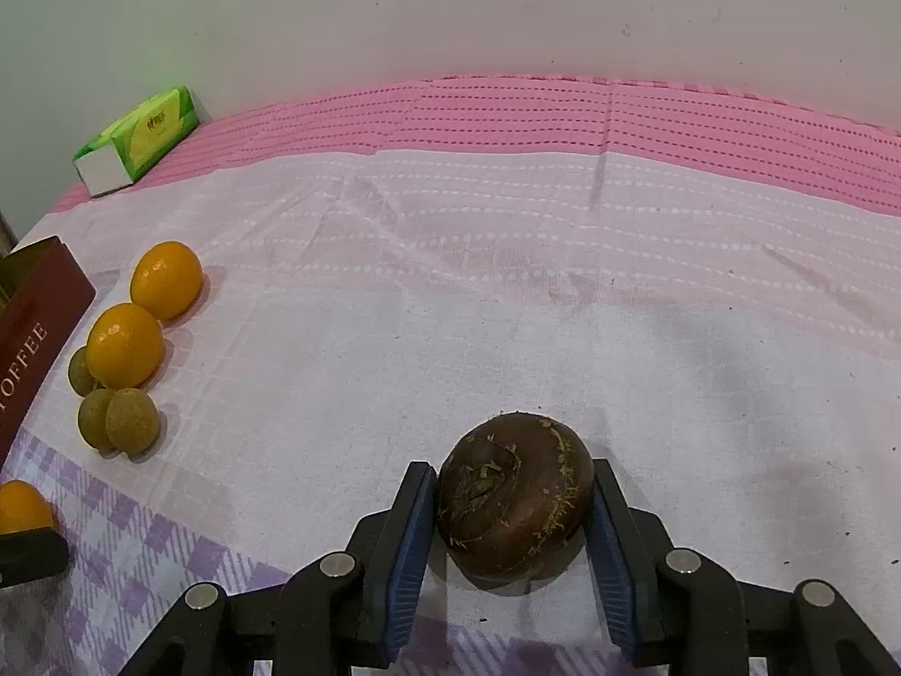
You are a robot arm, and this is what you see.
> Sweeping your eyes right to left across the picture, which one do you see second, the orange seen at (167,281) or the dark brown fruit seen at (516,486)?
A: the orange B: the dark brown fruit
A
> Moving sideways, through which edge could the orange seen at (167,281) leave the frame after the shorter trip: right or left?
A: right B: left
B
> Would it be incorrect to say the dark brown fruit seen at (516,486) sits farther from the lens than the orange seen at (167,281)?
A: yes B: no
A
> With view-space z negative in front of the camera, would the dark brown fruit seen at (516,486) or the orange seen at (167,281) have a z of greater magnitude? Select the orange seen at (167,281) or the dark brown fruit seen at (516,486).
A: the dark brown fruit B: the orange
B
